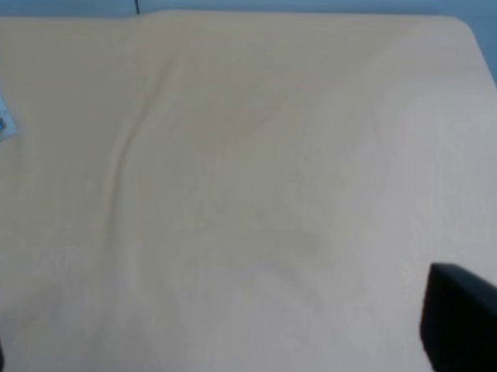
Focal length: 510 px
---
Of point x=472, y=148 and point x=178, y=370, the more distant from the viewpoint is point x=472, y=148.
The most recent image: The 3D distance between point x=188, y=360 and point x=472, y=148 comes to 344 millimeters.
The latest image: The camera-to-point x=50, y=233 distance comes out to 439 millimeters.
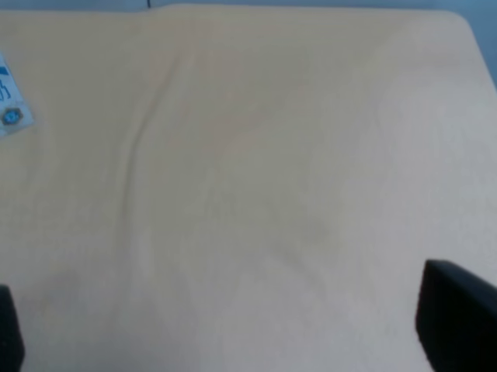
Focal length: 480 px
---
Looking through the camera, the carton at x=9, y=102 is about 467 millimeters away.
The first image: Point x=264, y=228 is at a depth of 448 millimeters.
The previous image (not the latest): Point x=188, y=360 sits 375 millimeters from the camera.
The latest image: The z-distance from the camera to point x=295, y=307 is 393 millimeters.
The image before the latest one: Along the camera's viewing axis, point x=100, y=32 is 609 millimeters out.
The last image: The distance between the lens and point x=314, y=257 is 419 millimeters.
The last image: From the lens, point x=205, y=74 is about 548 millimeters away.
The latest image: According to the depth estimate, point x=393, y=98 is 535 millimeters from the camera.
